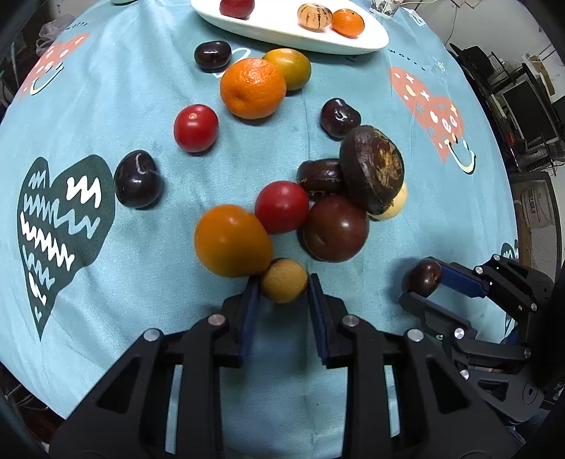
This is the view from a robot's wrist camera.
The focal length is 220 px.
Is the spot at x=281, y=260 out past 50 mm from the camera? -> Yes
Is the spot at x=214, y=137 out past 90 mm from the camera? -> Yes
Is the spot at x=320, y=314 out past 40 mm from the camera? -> Yes
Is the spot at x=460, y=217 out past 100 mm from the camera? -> Yes
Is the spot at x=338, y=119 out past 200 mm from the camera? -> No
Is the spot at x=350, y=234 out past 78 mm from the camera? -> Yes
